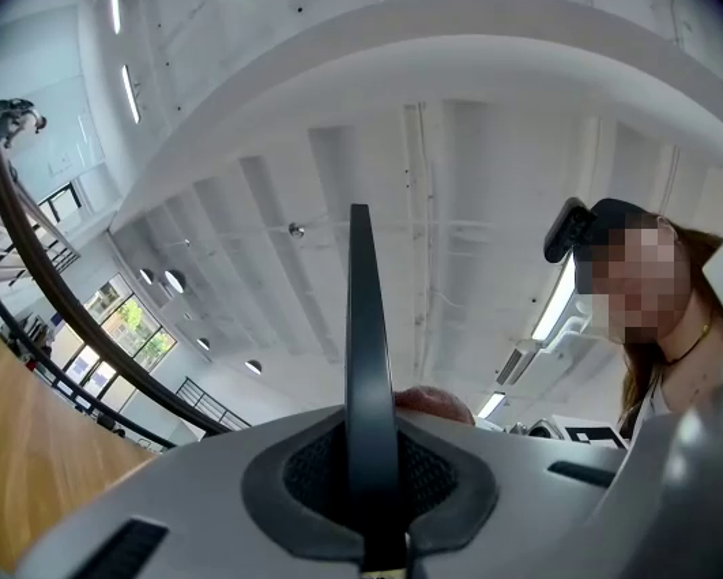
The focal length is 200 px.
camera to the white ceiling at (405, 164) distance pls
approximately 1.99 metres
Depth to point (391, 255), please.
approximately 2.83 metres
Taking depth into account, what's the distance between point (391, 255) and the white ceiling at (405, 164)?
approximately 1.20 metres
